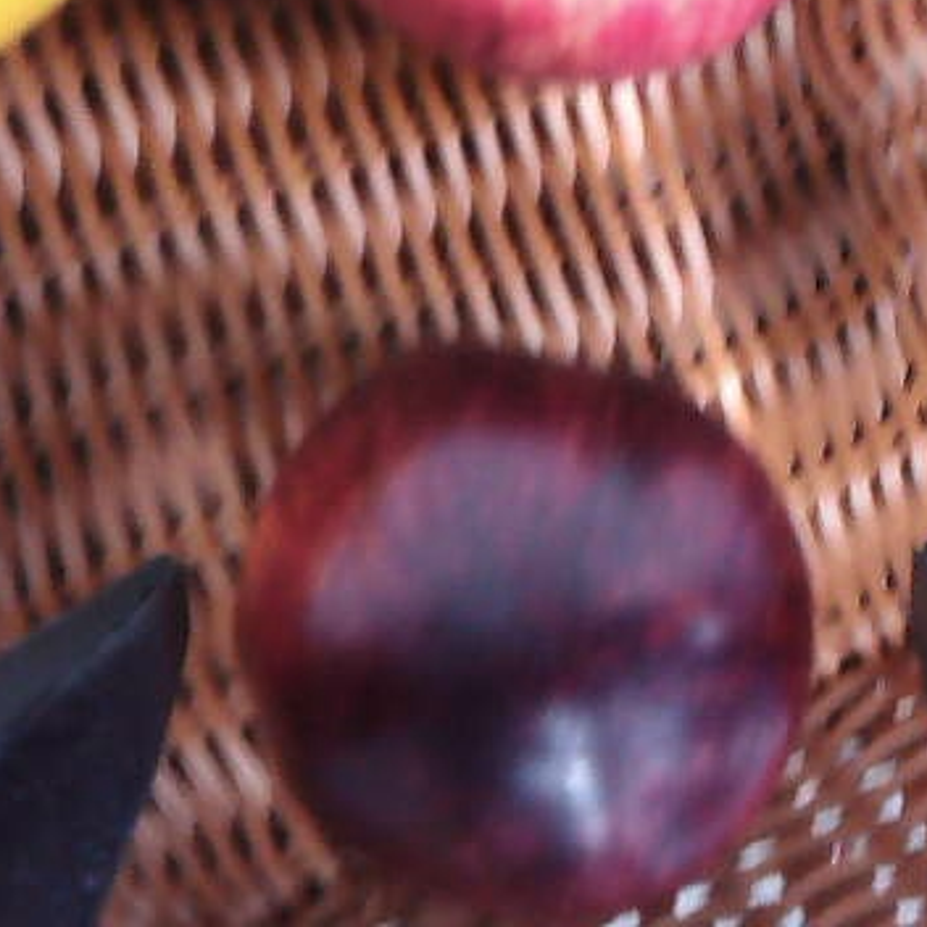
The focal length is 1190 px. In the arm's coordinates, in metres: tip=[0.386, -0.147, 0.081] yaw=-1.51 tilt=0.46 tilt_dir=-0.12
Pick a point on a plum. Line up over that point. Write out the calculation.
Plum: pixel (530, 633)
Where the gripper would land: (564, 583)
Gap right in the image ≈ -0.004 m
Gap up in the image ≈ -0.002 m
Image right, in the arm's axes = (cos(yaw), sin(yaw)) = (cos(-1.51), sin(-1.51)) = (0.061, -0.998)
Image up, in the arm's axes = (-sin(yaw), cos(yaw)) = (0.998, 0.061)
Move = gap right × image right + gap up × image up = -0.004 × (0.061, -0.998) + (-0.002) × (0.998, 0.061) = (-0.002, 0.004) m
New position = tip + move = (0.386, -0.147) + (-0.002, 0.004) = (0.384, -0.143) m
Distance to move = √((-0.002)² + 0.004²) = 0.004 m
Lined up to begin with (within 0.02 m)? 0.004 < 0.02, so yes
